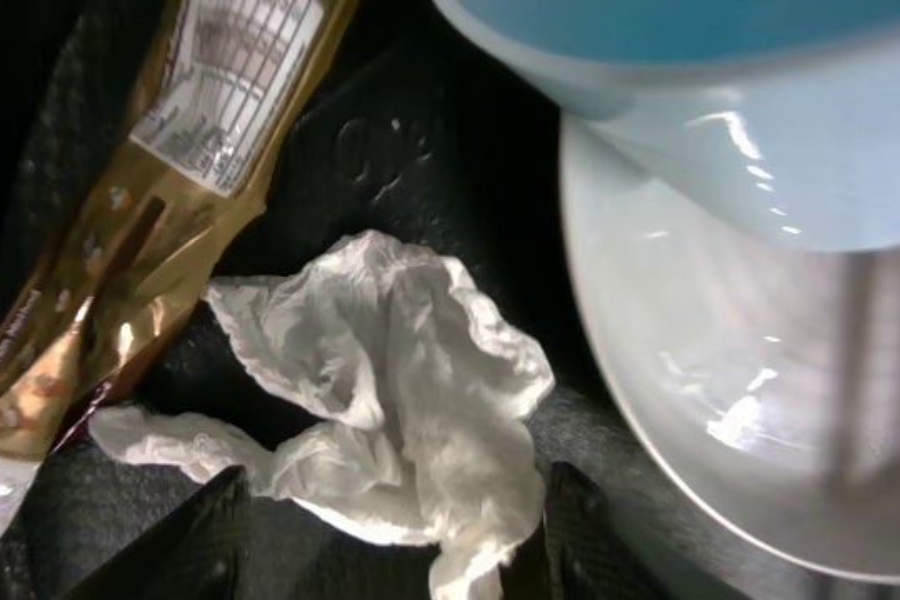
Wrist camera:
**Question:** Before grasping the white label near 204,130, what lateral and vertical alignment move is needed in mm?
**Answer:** left 27 mm; up 60 mm

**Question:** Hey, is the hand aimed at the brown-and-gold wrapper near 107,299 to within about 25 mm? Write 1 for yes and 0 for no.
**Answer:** 0

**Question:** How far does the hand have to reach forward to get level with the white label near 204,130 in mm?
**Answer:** 8 mm

